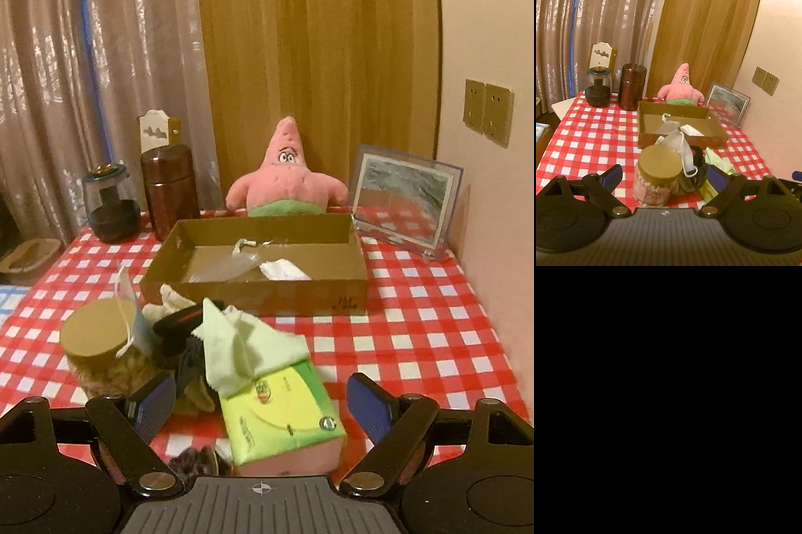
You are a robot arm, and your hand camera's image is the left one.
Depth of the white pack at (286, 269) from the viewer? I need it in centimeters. 58 cm.
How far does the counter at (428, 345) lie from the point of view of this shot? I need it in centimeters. Around 45 cm.
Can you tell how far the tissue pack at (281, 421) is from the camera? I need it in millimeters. The tissue pack at (281, 421) sits about 281 mm away.
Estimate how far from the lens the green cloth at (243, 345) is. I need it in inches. Around 13 in.
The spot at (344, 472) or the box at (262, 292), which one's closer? The spot at (344, 472) is nearer the lens.
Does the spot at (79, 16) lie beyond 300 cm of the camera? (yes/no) no
